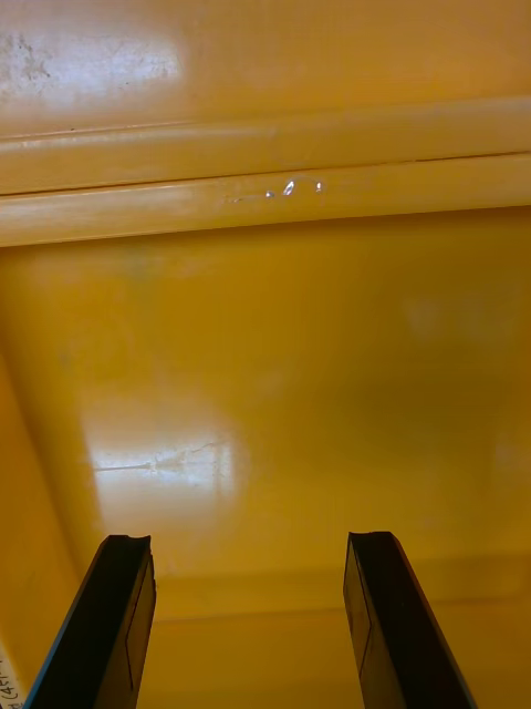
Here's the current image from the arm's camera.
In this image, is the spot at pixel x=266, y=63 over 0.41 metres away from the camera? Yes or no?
No.
